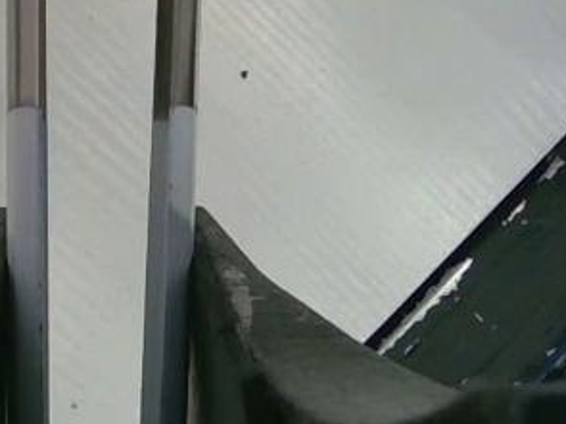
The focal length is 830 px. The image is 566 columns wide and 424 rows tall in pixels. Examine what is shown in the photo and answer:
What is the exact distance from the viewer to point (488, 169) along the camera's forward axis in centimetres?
29.7

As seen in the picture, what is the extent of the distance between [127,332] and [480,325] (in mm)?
130

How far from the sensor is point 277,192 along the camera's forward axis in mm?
268

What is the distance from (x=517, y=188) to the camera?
306 mm

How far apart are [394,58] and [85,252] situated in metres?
0.11

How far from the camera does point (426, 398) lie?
0.07 m

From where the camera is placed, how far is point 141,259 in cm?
25.7

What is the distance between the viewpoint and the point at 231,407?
0.09m

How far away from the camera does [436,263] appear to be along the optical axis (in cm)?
30.4

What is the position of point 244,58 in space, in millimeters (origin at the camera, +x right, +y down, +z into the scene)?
(-12, -45, 245)

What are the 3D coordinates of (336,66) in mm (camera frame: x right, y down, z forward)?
(15, -45, 259)

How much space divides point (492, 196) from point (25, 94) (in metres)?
0.22

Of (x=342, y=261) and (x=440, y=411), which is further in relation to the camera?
(x=342, y=261)

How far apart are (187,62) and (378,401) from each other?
0.186ft

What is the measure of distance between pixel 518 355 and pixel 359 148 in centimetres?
11.1

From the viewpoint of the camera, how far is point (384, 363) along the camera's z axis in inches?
3.46

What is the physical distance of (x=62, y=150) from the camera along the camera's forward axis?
0.23 meters

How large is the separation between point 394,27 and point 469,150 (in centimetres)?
5.3

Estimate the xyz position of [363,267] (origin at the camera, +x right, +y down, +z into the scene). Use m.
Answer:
(0.025, 0.018, 0.292)
